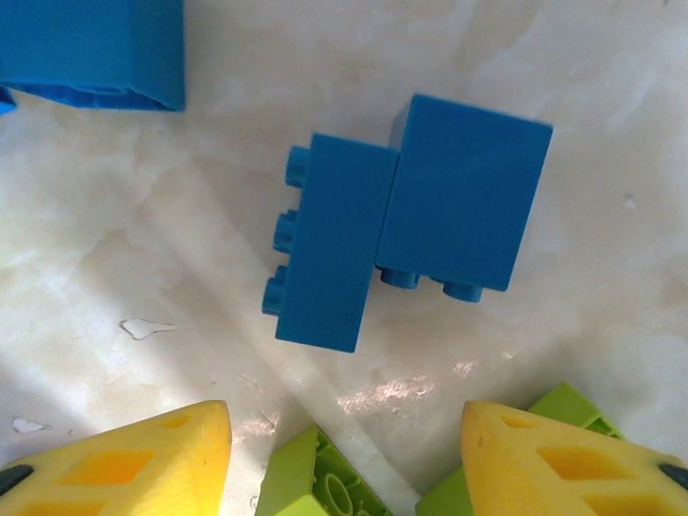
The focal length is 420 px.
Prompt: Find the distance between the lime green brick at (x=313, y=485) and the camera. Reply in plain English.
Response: The z-distance from the camera to the lime green brick at (x=313, y=485) is 0.119 m.

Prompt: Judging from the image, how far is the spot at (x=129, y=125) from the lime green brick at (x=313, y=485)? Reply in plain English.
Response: The distance of the spot at (x=129, y=125) from the lime green brick at (x=313, y=485) is about 0.115 m.

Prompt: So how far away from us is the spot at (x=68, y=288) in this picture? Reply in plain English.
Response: Seen from the camera, the spot at (x=68, y=288) lies at a depth of 0.128 m.

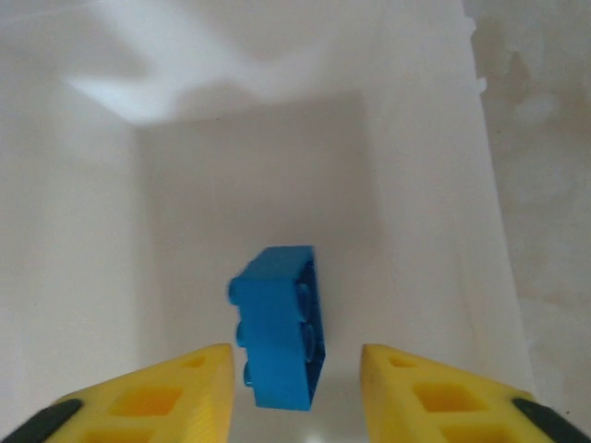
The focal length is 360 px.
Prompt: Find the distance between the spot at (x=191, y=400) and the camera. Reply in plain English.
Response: The z-distance from the camera to the spot at (x=191, y=400) is 0.064 m.

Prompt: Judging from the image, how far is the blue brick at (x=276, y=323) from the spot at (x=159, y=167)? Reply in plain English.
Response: The distance of the blue brick at (x=276, y=323) from the spot at (x=159, y=167) is about 0.090 m.

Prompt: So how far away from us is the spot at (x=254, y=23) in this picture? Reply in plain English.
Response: Seen from the camera, the spot at (x=254, y=23) lies at a depth of 0.100 m.

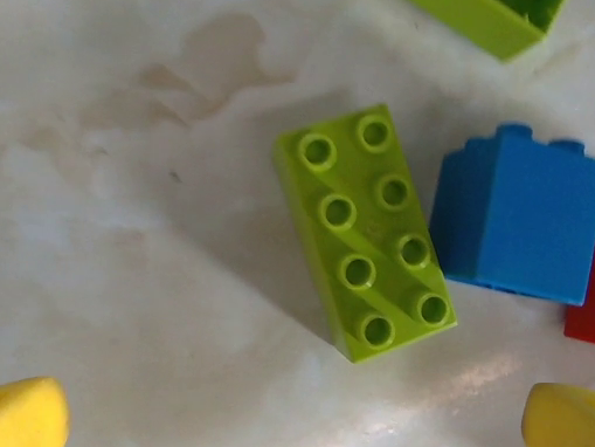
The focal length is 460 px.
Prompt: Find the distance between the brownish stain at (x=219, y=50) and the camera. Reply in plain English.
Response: The z-distance from the camera to the brownish stain at (x=219, y=50) is 0.137 m.

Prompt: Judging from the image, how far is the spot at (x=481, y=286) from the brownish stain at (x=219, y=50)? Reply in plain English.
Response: The distance of the spot at (x=481, y=286) from the brownish stain at (x=219, y=50) is about 0.104 m.

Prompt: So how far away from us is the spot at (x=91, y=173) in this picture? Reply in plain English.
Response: Seen from the camera, the spot at (x=91, y=173) lies at a depth of 0.129 m.

